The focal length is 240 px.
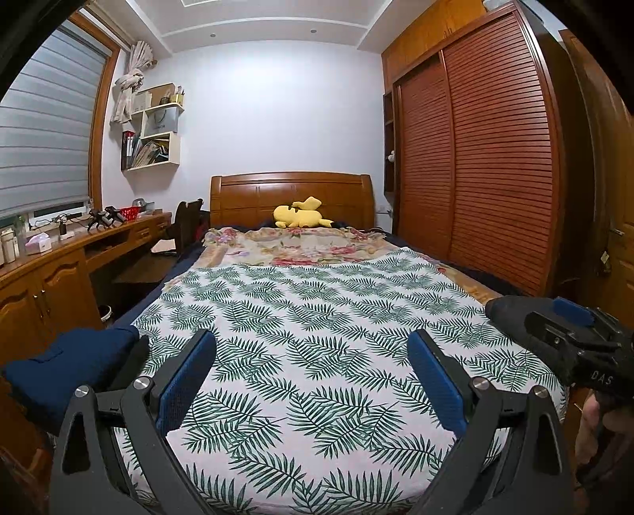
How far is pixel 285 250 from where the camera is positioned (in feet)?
4.830

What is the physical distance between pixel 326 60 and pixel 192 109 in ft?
4.241

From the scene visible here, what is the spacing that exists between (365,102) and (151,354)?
237.3 cm

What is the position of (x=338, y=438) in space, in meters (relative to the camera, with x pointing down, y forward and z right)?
(0.258, 0.305, 0.041)

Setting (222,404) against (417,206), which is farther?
(417,206)

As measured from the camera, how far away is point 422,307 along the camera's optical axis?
0.726 metres

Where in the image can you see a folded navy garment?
(71, 364)

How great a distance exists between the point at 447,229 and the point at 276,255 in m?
0.984

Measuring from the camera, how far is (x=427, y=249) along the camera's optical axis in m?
1.440

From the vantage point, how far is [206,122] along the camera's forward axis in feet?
5.521

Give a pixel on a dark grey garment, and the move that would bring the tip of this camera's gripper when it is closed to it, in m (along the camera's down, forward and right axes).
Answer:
[500, 309], offset (0.081, 0.397, 0.528)

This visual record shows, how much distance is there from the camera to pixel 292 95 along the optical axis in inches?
68.43

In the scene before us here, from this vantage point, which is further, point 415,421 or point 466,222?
point 466,222

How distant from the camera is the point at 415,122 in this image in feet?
4.597

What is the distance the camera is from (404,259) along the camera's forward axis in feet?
3.668

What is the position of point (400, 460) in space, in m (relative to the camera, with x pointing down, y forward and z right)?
(0.273, 0.251, 0.127)

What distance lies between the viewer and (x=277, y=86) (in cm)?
169.0

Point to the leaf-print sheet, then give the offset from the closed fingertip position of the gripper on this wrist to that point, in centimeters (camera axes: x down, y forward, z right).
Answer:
(309,300), offset (7.3, 67.2, -0.5)

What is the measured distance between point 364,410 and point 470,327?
441 millimetres

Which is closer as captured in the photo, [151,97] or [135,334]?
[135,334]
